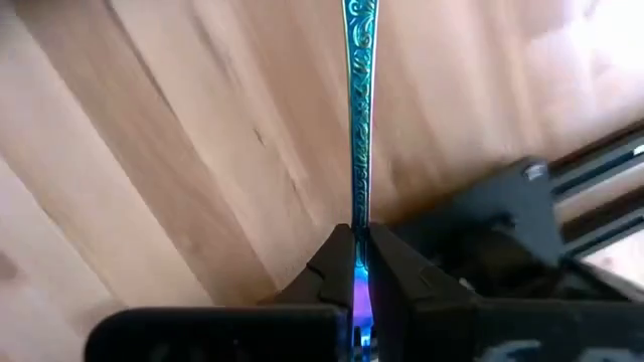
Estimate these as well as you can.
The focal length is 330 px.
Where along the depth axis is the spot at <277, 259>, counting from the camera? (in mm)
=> I'd estimate 217 mm.
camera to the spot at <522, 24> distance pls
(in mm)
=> Close to 199 mm.
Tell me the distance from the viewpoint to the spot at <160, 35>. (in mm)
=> 170 mm, roughly.
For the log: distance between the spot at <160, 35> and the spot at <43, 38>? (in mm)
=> It's about 56 mm.
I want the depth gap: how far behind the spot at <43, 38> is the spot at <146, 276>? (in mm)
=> Around 43 mm deeper.
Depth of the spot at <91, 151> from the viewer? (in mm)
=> 181 mm, roughly.
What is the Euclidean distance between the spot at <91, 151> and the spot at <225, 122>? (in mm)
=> Just about 76 mm.
